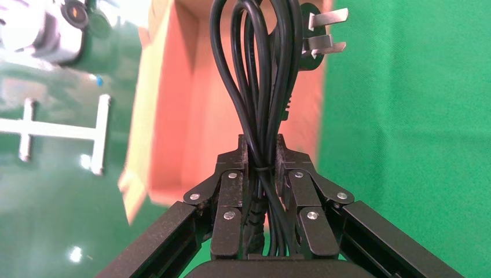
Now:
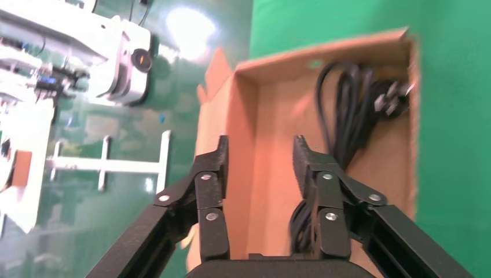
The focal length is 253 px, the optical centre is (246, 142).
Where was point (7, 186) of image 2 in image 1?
out of view
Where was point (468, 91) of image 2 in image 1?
[358, 14]
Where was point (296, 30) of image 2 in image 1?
out of view
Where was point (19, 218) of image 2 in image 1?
out of view
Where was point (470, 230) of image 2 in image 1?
[346, 127]
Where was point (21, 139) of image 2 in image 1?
out of view
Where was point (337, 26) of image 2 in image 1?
out of view
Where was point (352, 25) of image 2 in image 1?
out of view
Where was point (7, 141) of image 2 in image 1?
out of view
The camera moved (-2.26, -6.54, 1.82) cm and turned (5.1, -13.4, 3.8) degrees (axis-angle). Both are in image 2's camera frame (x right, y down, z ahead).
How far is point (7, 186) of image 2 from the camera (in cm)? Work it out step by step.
In image 1: out of view, so can't triangulate
Depth ≈ 89.9 cm
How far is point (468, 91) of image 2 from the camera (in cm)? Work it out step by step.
In image 1: (358, 14)
Lens distortion: small
Without the rotation = (358, 14) rotated by (-5.1, 13.4, -3.8) degrees = (422, 16)
Shift in y = 16 - 91 = -75 px
Pixels from centre = 16 - 142 = -126 px
Depth = (focal length × move down - pixels from centre × move ahead) / shift = (253 × (-6.54) - (-126) × 1.82) / (-75) = (-1654.62 - (-229.32)) / (-75) = -1425.3 / (-75) = 19.0 cm
